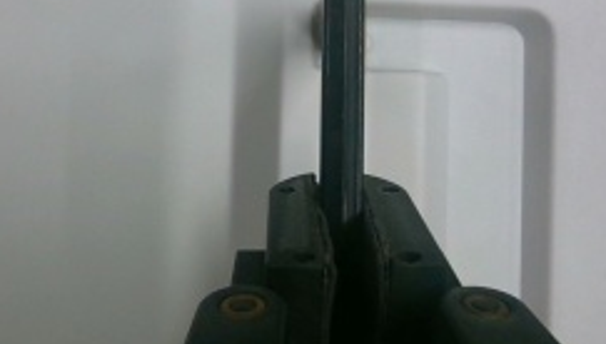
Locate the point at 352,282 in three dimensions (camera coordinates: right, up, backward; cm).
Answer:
(0.8, -1.9, -9.2)

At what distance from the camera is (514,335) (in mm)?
67

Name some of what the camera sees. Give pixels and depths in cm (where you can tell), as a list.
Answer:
- handle (345, 56): 9.7 cm
- white lid (128, 155)

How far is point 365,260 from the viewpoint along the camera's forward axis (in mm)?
89

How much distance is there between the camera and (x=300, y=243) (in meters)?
0.085

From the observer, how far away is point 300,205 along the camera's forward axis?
9.7cm

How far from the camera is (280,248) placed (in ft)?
0.272

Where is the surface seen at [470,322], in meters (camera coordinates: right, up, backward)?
(0.021, -0.020, -0.070)

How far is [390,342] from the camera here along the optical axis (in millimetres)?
79

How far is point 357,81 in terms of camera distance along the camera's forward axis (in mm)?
97

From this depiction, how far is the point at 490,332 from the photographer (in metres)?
0.068
